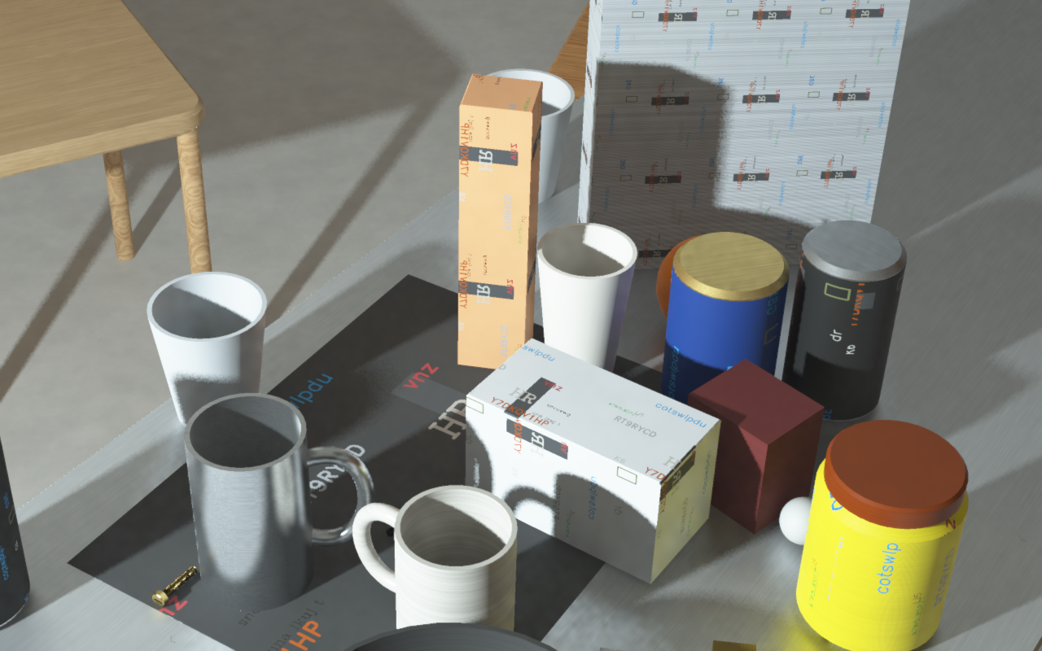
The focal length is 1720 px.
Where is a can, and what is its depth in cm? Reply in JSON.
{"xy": [844, 316], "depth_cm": 108.2}
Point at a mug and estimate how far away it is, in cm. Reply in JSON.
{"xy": [448, 541], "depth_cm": 97.1}
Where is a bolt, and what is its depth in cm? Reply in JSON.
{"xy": [173, 587], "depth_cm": 99.3}
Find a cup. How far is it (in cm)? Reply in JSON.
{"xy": [208, 317], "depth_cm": 112.3}
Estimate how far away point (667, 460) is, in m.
0.981
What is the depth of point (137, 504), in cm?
105.7
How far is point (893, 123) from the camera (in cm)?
145.7
